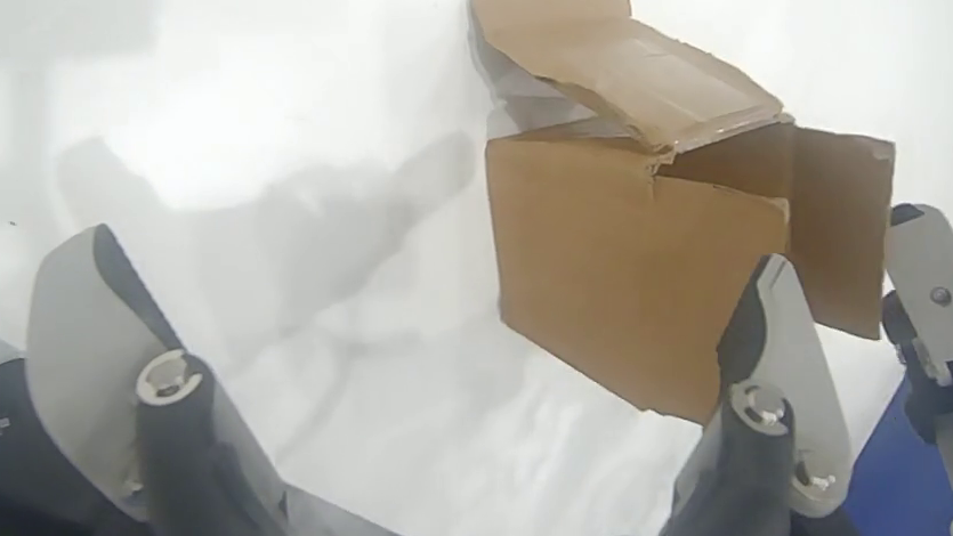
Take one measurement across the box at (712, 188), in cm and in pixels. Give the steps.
Real size ≈ 13.1 cm
Endpoints: (491, 209), (891, 172)
Apparent size = sqrt((891 - 491)^2 + (209 - 172)^2) = 402 px
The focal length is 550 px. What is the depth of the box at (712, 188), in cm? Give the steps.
Distance from the camera = focal length * real size / apparent size = 550 * 13.1 / 402 = 17.9 cm
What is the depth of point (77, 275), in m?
0.093
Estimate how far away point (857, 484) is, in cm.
51.5
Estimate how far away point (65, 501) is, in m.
0.494
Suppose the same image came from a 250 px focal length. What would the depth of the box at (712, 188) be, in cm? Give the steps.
Distance from the camera = focal length * real size / apparent size = 250 * 13.1 / 402 = 8.1 cm
